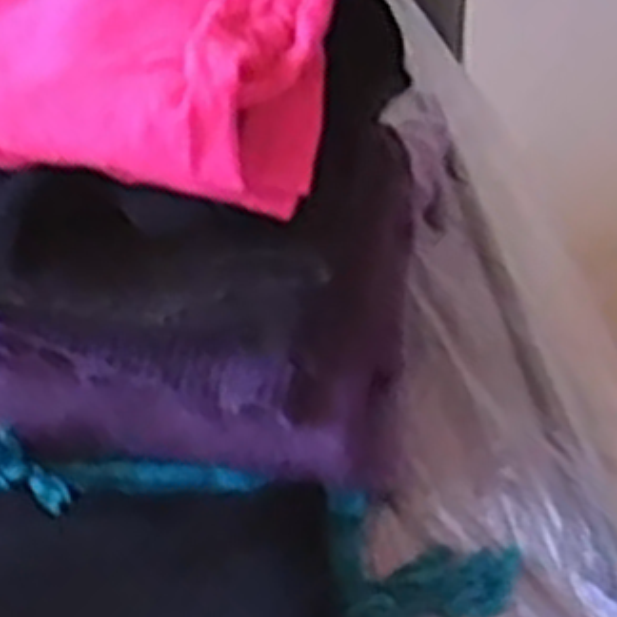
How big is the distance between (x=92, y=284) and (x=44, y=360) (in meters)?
0.054

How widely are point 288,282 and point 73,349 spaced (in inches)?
4.92

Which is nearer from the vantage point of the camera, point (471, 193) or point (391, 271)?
point (391, 271)

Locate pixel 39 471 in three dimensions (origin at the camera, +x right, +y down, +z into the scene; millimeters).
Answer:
(-143, 86, 767)

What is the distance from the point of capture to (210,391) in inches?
29.95

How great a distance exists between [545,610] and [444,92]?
1.337 feet

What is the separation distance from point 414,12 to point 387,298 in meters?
0.370

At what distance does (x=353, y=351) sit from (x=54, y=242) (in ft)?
0.570

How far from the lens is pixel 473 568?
792 millimetres

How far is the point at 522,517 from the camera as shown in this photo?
79.8cm

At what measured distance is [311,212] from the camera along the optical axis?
0.737m

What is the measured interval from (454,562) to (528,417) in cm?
10.1

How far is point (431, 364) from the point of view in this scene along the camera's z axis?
86.9cm

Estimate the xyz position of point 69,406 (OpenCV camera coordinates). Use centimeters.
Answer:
(-12.8, 5.2, 77.3)

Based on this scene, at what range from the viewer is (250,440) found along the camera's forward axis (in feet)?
2.520

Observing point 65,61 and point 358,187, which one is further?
point 358,187

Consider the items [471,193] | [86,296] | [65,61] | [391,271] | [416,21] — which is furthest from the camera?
[416,21]

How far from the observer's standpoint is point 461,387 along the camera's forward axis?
856mm

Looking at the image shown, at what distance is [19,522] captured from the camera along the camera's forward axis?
2.448 feet

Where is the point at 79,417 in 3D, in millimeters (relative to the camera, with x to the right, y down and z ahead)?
(-123, 58, 776)

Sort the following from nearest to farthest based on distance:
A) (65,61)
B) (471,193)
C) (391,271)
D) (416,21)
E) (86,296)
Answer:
(65,61), (86,296), (391,271), (471,193), (416,21)

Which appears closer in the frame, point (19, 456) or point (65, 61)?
point (65, 61)

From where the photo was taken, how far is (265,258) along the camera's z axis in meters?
0.714
